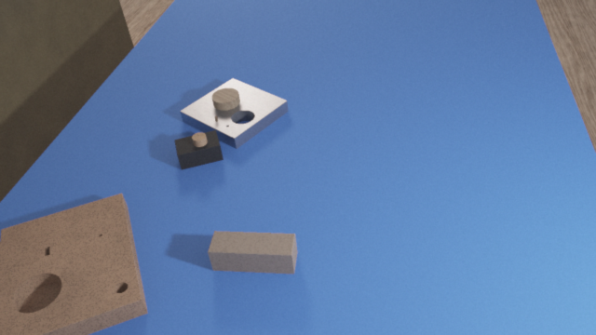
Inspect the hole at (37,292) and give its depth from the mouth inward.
2.1 centimeters.
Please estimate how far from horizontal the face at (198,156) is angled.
90°.
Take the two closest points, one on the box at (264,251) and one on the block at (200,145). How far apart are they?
16.7 centimeters.
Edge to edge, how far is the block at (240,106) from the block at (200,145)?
0.7 centimeters.
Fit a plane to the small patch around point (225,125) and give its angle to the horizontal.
1°.
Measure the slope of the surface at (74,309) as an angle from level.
0°.
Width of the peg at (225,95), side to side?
4.4 centimeters.
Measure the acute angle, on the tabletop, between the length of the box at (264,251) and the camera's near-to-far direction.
80°.
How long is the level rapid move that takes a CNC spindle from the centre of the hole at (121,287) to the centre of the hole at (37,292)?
9.3 centimeters.
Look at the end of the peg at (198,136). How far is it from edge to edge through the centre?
2.0 centimeters.
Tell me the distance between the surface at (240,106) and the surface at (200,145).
11.6 centimeters.
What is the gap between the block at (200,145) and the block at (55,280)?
9.2 centimeters.
